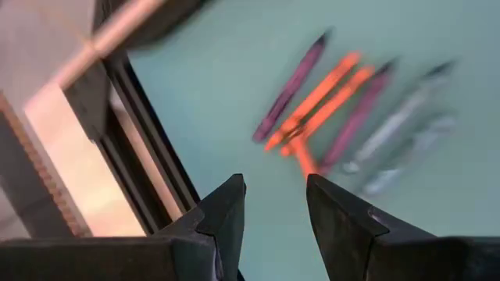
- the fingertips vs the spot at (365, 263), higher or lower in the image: Higher
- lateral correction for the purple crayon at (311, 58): Right
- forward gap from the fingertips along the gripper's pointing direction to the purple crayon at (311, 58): 2.8 inches
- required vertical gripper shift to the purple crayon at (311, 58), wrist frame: 2.0 inches up
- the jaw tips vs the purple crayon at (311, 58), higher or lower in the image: Lower
